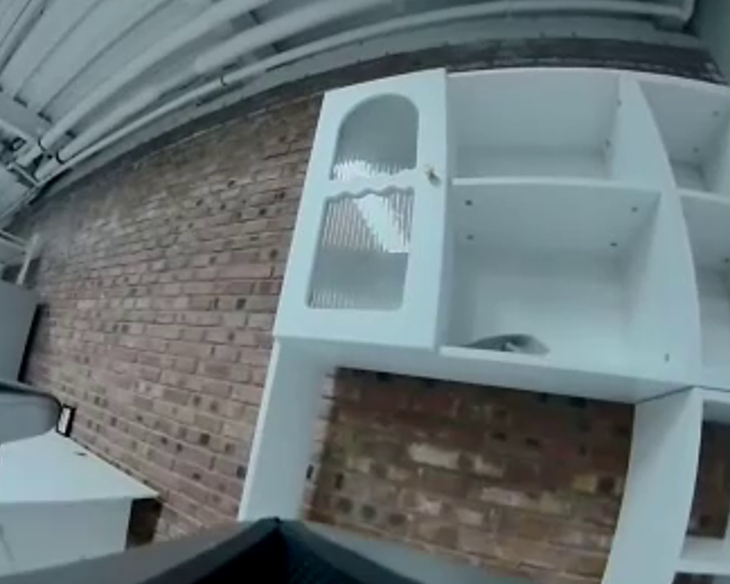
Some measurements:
Prompt: Checking: how far is the spot at x=413, y=434 from my camera right now? Reply in plain English.
Response: The spot at x=413, y=434 has a depth from the camera of 30.6 inches.

Prompt: Depth reading at the spot at x=226, y=485? Reply in plain English.
Response: The estimated depth of the spot at x=226, y=485 from the camera is 33.3 inches.

Prompt: Depth order question: does the spot at x=366, y=334 come after the spot at x=413, y=75 going away from the camera? Return a boolean.
Response: False

Prompt: If you measured straight from the spot at x=413, y=512 to the spot at x=366, y=334 with a ruler, what would you get? Reply in plain English.
Response: The segment joining the spot at x=413, y=512 and the spot at x=366, y=334 has a length of 18.7 inches.

Prompt: Identify the one closer to the camera: the spot at x=413, y=512 or the spot at x=68, y=192. Reply in plain English.
Response: In the comparison between the spot at x=413, y=512 and the spot at x=68, y=192, the closer to the camera is the spot at x=413, y=512.

Prompt: I want to know how far the spot at x=88, y=515 is from the camera. Reply in plain English.
Response: As far as I can tell, the spot at x=88, y=515 is 24.7 inches from the camera.

Prompt: If you stretched a string from the spot at x=88, y=515 straight to the spot at x=413, y=434, how long would it be? Reply in plain English.
Response: The real-world distance between the spot at x=88, y=515 and the spot at x=413, y=434 is approximately 37.6 inches.

